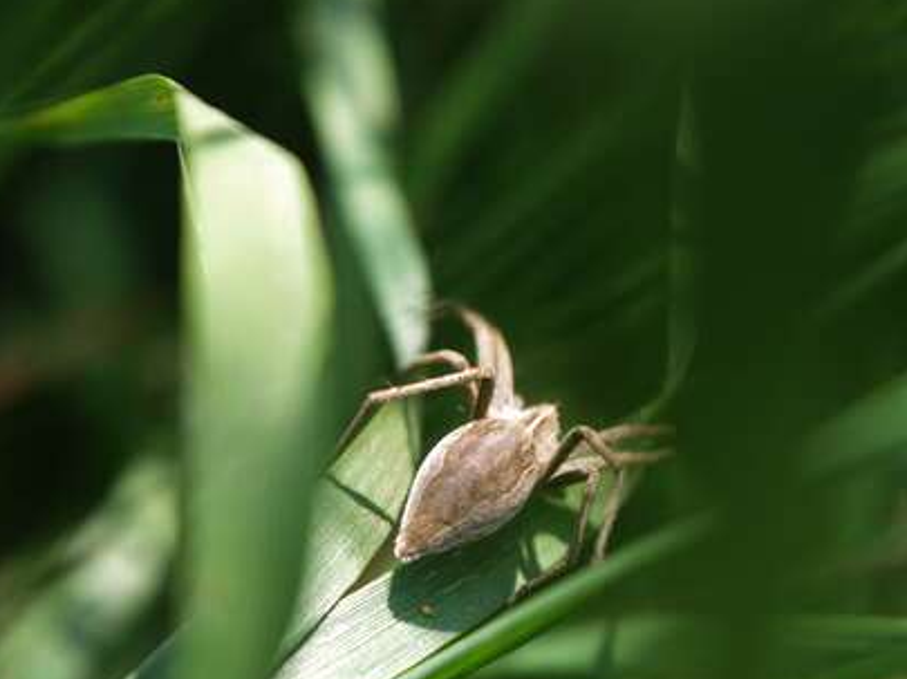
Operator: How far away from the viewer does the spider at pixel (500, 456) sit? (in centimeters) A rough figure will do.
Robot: 12 cm
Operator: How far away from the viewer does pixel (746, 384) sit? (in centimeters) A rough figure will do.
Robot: 6 cm
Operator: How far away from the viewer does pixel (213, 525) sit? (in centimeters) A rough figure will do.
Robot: 8 cm
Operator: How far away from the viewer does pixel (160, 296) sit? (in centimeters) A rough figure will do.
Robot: 16 cm
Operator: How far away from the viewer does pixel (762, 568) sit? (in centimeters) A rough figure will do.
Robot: 6 cm
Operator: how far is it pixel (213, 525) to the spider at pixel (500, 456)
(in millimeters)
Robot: 41 mm
